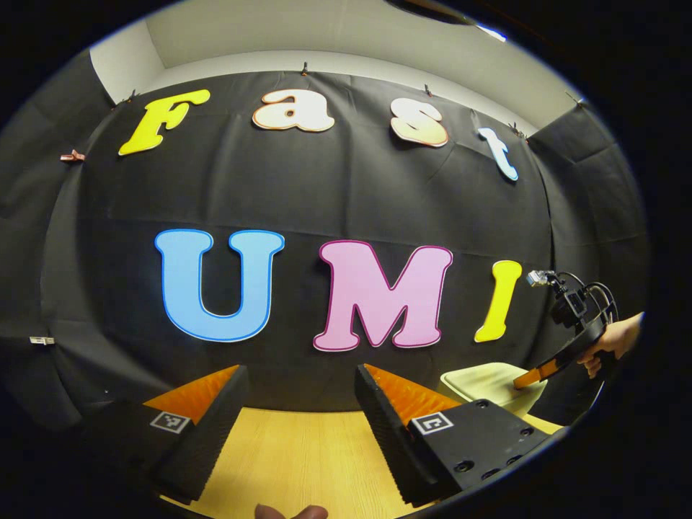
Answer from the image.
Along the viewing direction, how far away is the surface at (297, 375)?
Estimated at 53.9 cm.
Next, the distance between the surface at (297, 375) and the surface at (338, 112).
Roughly 91.6 cm.
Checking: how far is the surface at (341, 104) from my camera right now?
It's about 63.6 cm away.
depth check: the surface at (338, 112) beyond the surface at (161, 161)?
Yes
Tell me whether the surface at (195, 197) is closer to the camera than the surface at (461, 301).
Yes
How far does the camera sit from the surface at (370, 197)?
Roughly 57.6 cm from the viewpoint.
